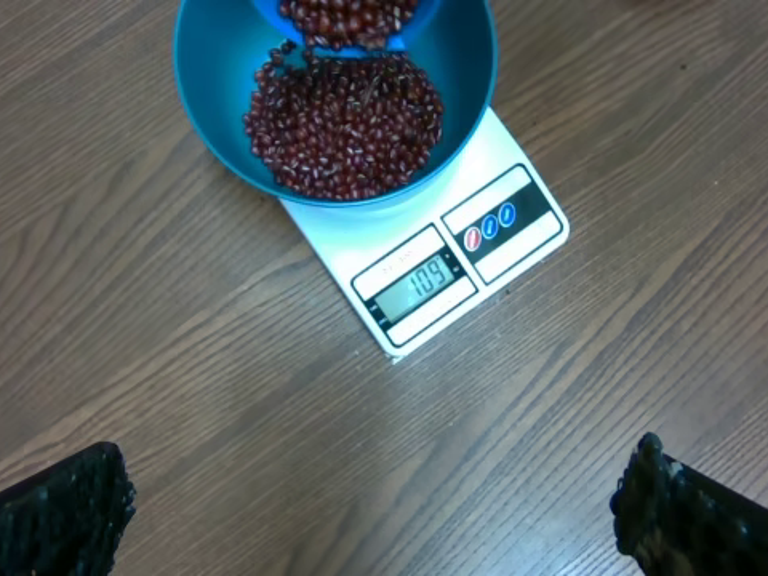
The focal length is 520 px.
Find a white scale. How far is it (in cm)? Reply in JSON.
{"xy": [423, 253], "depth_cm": 34.5}
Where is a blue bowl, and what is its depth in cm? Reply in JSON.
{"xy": [228, 37], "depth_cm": 30.4}
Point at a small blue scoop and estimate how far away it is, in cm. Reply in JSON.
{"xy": [280, 23], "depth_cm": 24.0}
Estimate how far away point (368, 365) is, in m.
0.357
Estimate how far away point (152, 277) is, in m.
0.357
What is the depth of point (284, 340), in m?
0.356
